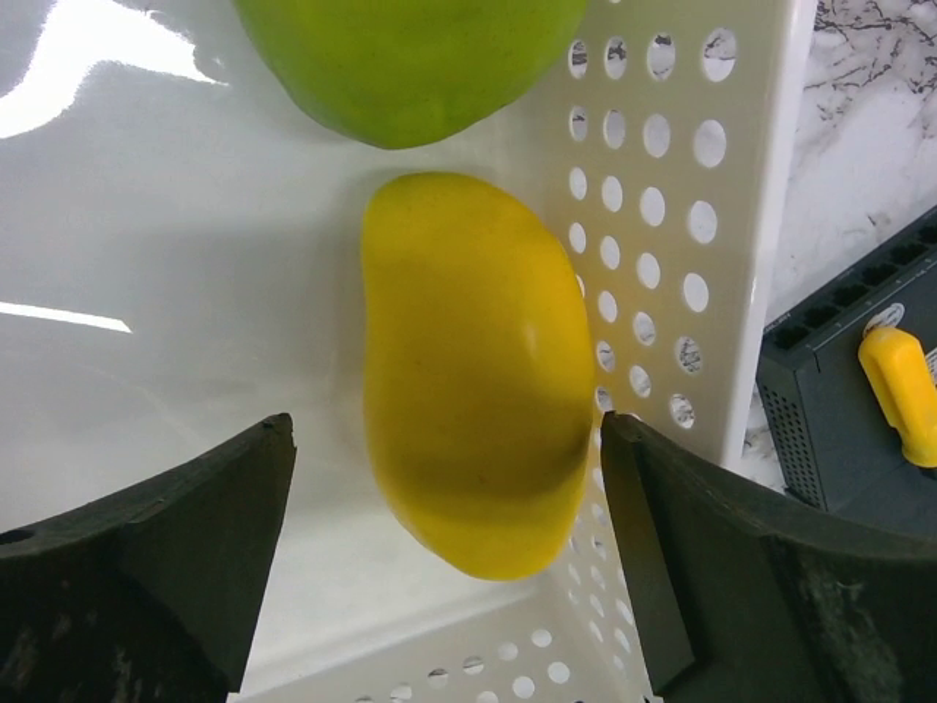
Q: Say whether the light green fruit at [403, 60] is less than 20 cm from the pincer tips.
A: Yes.
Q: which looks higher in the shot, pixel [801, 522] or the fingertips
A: The fingertips.
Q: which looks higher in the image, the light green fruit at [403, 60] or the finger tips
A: The light green fruit at [403, 60].
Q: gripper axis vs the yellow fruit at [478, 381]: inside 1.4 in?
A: Yes.
